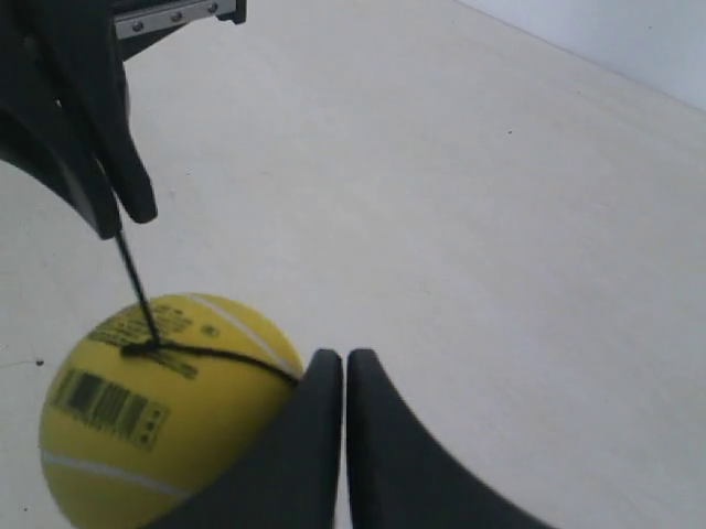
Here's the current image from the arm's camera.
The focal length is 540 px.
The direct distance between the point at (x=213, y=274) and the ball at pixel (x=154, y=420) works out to 24.3 centimeters.
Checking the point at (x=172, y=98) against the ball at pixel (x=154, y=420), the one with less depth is the ball at pixel (x=154, y=420).
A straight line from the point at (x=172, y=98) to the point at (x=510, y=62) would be 32.0 centimeters long.
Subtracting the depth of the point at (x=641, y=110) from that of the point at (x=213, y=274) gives -12.9 centimeters.
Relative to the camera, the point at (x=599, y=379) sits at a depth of 27.3 centimeters.
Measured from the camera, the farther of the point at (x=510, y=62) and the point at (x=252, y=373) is the point at (x=510, y=62).
